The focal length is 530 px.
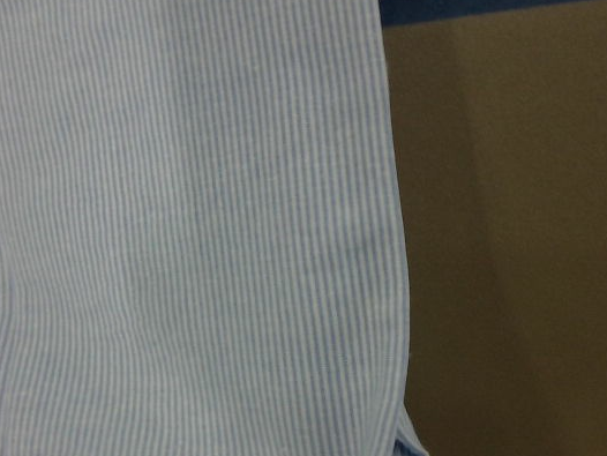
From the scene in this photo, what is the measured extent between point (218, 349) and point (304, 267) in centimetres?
4.2

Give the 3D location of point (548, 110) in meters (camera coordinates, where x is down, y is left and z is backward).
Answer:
(-0.036, -0.075, -0.164)

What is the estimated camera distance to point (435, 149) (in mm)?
173

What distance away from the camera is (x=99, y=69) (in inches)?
7.75

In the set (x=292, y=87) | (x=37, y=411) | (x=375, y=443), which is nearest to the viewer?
(x=375, y=443)

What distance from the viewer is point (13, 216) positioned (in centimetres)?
20.6

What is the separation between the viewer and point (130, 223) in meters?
0.194

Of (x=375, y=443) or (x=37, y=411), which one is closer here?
(x=375, y=443)

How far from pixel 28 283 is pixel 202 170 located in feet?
0.280

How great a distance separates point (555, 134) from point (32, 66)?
0.185m

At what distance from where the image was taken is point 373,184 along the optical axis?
0.566ft

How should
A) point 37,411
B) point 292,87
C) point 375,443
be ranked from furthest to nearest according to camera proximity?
point 37,411 > point 292,87 > point 375,443

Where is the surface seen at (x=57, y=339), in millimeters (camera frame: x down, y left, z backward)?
(43, 95, -206)

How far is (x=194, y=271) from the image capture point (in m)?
0.188

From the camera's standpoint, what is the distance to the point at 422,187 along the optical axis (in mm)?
175

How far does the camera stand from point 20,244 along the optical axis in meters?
0.207

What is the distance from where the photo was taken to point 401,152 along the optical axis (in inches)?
6.91

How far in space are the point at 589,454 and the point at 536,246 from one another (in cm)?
6.9

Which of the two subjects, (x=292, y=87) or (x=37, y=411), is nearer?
(x=292, y=87)

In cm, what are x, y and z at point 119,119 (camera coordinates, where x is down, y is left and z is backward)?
(-3.9, 6.7, -19.6)

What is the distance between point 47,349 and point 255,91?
0.127m

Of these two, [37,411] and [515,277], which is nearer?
[515,277]
